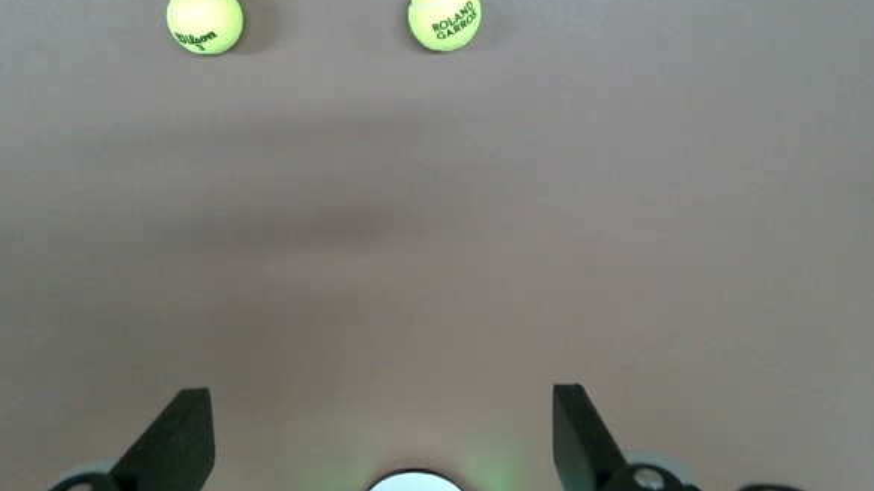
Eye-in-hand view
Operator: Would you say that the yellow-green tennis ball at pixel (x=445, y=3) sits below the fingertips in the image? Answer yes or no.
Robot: No
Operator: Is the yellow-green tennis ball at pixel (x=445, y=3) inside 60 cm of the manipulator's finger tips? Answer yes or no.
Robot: Yes
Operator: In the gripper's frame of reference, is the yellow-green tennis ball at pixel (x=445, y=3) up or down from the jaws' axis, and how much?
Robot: 17.8 cm up
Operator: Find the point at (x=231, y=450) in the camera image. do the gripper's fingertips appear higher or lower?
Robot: Higher
